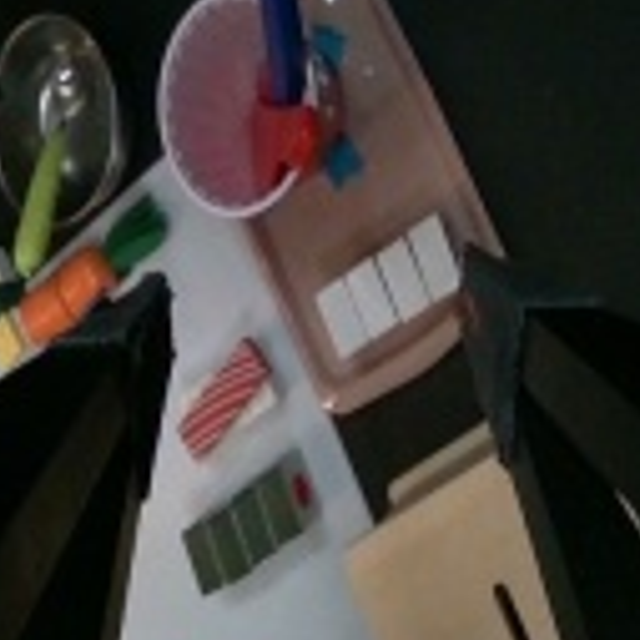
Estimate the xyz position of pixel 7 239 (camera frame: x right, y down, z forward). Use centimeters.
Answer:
(-26.4, -5.1, 65.3)

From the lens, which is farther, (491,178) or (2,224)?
(2,224)

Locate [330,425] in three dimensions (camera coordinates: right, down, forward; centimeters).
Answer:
(0.6, 5.5, 56.8)

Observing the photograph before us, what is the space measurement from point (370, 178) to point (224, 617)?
0.891 ft

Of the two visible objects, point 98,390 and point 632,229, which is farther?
point 632,229

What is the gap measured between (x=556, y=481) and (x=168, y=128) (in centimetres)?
37.7

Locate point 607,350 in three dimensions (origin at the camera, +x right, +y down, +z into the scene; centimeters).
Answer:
(3.7, 0.3, 10.4)

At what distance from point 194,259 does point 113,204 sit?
78mm

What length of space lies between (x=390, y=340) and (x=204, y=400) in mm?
134

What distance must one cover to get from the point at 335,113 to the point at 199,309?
16.0cm

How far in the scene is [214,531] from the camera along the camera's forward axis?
22.24 inches

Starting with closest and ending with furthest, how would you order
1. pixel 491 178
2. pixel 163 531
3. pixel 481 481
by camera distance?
pixel 481 481 → pixel 491 178 → pixel 163 531

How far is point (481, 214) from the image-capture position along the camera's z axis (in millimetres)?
513

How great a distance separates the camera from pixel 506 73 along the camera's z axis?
504 millimetres

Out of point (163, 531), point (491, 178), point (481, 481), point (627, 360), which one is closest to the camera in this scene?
point (627, 360)

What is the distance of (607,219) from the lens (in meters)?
0.493

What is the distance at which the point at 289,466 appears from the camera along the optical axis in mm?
557

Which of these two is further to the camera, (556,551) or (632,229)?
(632,229)

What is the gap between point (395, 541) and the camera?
44.5 centimetres

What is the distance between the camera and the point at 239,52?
0.494m

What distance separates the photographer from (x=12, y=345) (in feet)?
2.020

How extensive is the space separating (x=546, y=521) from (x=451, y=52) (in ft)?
1.403

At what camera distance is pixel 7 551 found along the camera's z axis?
0.245ft
